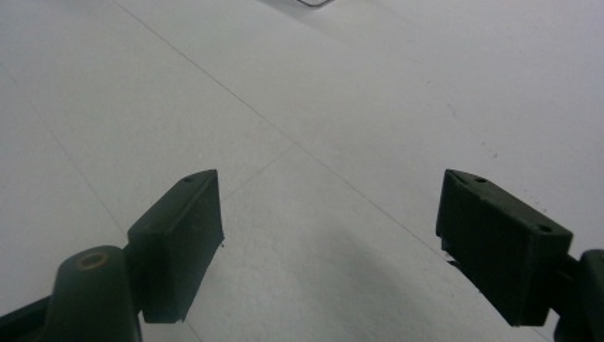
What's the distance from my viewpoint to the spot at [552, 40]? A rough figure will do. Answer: The spot at [552, 40] is at a depth of 0.23 m.
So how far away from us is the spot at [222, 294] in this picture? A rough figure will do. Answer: The spot at [222, 294] has a depth from the camera of 0.13 m.
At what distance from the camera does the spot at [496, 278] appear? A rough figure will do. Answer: The depth of the spot at [496, 278] is 0.07 m.
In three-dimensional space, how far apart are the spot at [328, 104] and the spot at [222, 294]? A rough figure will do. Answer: Straight-line distance, the spot at [328, 104] to the spot at [222, 294]: 0.12 m.
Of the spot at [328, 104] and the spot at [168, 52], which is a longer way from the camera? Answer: Of the pair the spot at [328, 104] and the spot at [168, 52], the one farther out is the spot at [168, 52].
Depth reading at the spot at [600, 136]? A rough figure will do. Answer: From the look of it, the spot at [600, 136] is 0.17 m from the camera.
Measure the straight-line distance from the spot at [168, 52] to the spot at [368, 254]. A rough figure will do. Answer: The spot at [368, 254] lies at a distance from the spot at [168, 52] of about 0.19 m.
